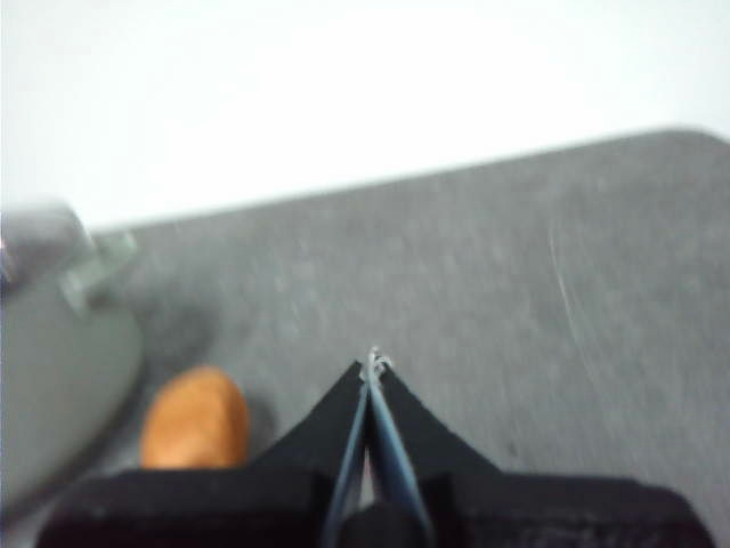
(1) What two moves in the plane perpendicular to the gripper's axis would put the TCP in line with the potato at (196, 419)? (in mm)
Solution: 102 mm left; 116 mm down
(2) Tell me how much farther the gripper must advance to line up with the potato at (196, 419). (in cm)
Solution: about 13.3 cm
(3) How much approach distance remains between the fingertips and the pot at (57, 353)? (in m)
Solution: about 0.171 m
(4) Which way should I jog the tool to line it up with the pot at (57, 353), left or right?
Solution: left
